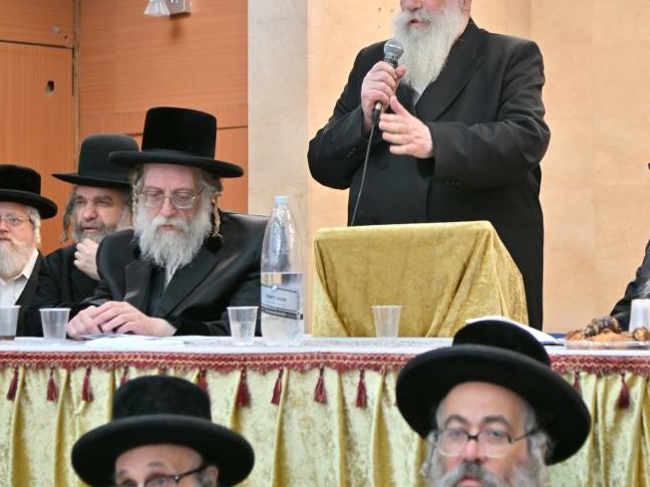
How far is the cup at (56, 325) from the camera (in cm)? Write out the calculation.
Edges: (55, 307), (55, 340)
Actual size ≈ 7.3 cm
Size in the image = 340 − 307 = 33 px
Focal length ≈ 1840 px
Depth = focal length × actual size / size in the image = 1840 × 7.3 / 33 = 407.0 cm
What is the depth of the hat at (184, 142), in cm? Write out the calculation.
Edges: (111, 154), (244, 170)
Actual size ≈ 33.5 cm
Size in the image = √((244 − 111)² + (170 − 154)²) = 134 px
Depth = focal length × actual size / size in the image = 1840 × 33.5 / 134 = 460.0 cm
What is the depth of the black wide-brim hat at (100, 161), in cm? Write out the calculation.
Edges: (52, 174), (131, 174)
Actual size ≈ 23.0 cm
Size in the image = 131 − 52 = 79 px
Depth = focal length × actual size / size in the image = 1840 × 23.0 / 79 = 535.7 cm
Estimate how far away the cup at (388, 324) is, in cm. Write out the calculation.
Edges: (386, 304), (386, 340)
Actual size ≈ 8.0 cm
Size in the image = 340 − 304 = 36 px
Depth = focal length × actual size / size in the image = 1840 × 8.0 / 36 = 408.9 cm
